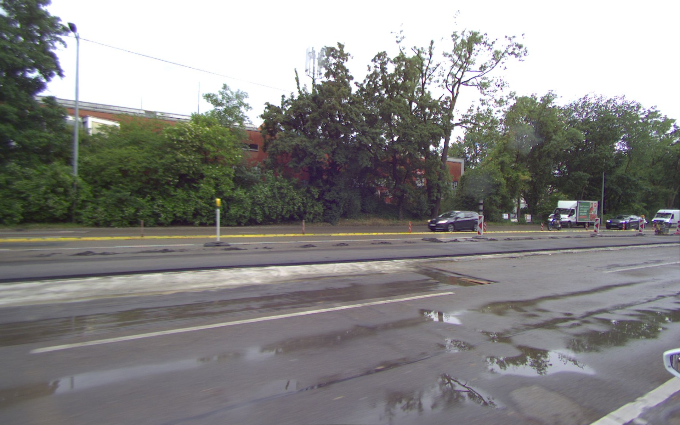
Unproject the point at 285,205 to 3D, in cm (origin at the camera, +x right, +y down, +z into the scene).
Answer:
(-389, -63, 2399)

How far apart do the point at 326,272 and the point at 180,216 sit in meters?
15.5

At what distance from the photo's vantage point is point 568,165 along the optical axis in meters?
45.8

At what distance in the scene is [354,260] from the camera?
388 inches

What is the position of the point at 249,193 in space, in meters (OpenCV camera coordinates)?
(-6.12, -1.36, 23.00)

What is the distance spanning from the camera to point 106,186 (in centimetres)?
1970

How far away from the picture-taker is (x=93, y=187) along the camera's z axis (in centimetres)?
1944

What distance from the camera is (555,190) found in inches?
1666

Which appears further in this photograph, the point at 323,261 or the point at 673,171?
the point at 673,171

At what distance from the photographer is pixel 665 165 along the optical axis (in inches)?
2297

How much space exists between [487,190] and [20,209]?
35.4 meters

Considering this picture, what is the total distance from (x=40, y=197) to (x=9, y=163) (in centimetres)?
192

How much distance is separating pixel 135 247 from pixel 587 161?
172ft

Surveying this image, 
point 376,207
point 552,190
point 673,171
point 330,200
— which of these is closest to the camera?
point 330,200

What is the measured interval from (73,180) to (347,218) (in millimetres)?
17218

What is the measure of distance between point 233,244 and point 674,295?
34.0 feet

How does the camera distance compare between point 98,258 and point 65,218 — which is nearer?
point 98,258

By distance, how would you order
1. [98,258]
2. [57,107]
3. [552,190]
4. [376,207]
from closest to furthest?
1. [98,258]
2. [57,107]
3. [376,207]
4. [552,190]

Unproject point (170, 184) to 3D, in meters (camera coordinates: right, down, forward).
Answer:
(-10.29, -1.77, 20.83)

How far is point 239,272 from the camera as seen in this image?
7693mm

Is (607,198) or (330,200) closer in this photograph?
(330,200)

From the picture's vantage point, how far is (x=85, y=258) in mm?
8344

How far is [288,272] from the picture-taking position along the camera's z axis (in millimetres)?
8018
